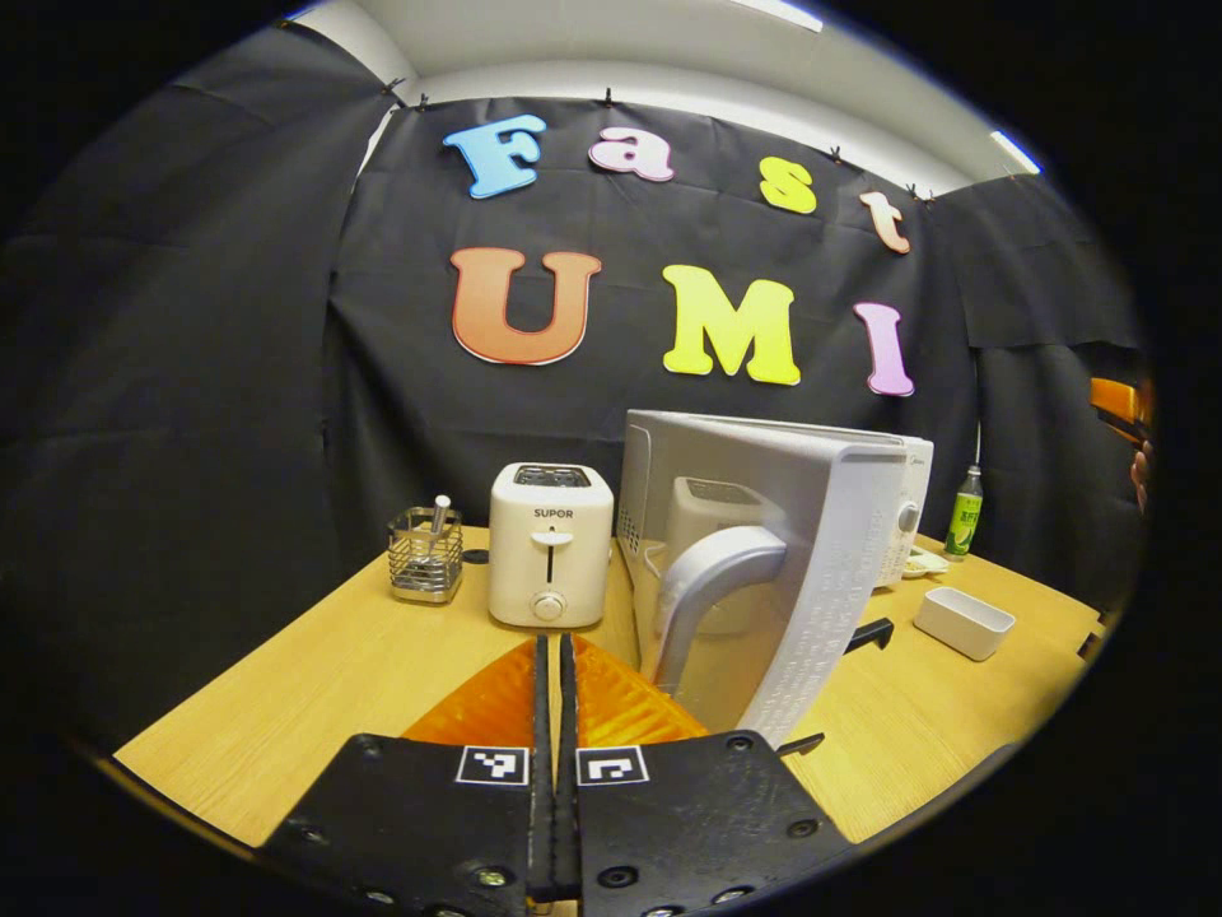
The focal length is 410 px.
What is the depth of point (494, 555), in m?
0.385
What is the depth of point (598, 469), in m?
0.788
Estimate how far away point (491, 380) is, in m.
0.758
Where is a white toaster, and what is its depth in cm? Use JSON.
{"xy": [551, 498], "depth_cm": 37.2}
